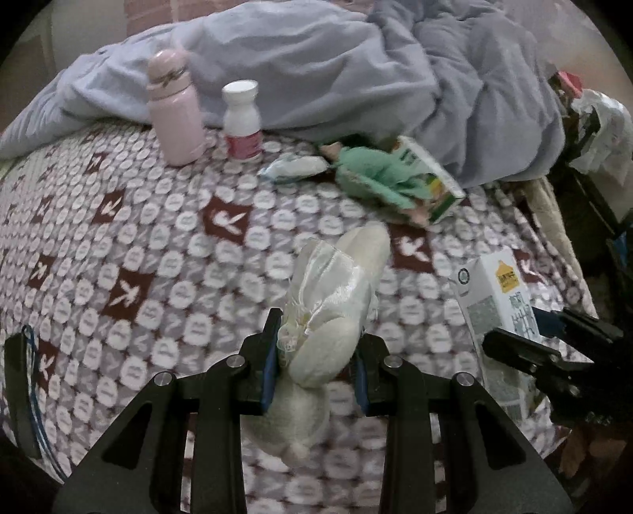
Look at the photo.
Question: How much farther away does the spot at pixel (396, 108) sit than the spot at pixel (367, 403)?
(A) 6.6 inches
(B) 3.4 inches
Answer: A

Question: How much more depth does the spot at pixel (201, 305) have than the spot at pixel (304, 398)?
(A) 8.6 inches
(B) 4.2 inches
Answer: B

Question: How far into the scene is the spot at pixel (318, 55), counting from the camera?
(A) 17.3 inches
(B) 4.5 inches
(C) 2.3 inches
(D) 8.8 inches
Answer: D

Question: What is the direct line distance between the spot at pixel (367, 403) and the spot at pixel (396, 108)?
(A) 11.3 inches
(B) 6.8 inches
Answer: A

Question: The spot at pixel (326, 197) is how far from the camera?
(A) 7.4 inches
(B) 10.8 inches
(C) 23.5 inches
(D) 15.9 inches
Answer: B

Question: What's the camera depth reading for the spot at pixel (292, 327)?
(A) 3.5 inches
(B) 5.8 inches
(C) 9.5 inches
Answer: A

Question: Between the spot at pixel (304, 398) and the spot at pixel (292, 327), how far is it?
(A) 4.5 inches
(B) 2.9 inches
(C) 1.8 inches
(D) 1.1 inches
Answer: D

